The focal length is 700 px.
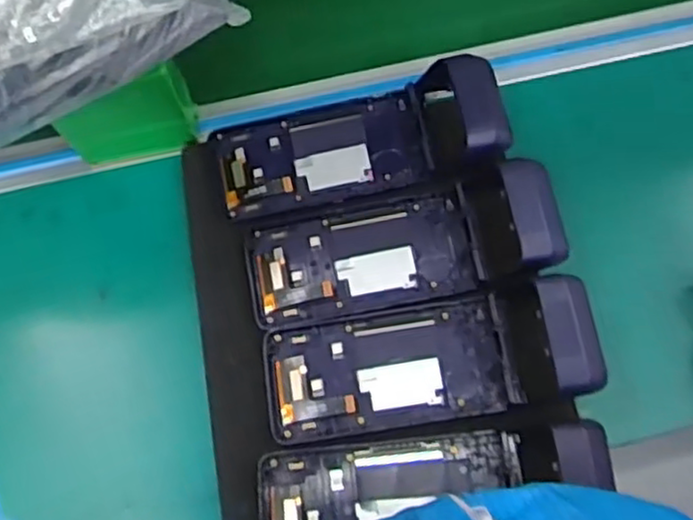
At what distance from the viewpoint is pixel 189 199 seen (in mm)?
551

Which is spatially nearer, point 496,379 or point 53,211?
point 496,379

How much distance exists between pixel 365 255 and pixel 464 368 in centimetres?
11.1

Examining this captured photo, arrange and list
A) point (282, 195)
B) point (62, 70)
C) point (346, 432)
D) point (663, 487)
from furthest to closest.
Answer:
1. point (663, 487)
2. point (282, 195)
3. point (346, 432)
4. point (62, 70)

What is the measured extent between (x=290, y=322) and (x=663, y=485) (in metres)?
1.460

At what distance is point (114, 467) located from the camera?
1.941 feet

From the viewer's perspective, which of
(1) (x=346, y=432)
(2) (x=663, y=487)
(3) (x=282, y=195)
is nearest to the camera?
(1) (x=346, y=432)

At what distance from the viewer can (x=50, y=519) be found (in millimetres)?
582

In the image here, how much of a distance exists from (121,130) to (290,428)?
0.249 metres

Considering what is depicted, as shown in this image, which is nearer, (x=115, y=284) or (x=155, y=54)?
(x=155, y=54)

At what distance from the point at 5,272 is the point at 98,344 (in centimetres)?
9.0

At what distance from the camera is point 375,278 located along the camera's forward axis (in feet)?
1.692

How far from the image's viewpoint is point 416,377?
49.1 cm

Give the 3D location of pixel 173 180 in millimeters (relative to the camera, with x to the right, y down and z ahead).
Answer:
(-136, -63, 563)

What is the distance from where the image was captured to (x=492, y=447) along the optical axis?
0.469 metres

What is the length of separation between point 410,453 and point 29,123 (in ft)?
1.047

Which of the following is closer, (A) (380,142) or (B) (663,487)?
(A) (380,142)

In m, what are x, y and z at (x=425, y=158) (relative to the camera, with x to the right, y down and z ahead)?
(0.060, -0.076, 0.525)

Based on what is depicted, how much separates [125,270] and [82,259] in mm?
34

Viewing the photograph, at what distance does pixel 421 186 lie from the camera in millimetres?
530

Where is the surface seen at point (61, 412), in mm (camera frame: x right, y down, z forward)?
(-231, 124, 585)

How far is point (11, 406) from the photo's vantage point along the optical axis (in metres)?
0.578

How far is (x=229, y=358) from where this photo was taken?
1.658ft
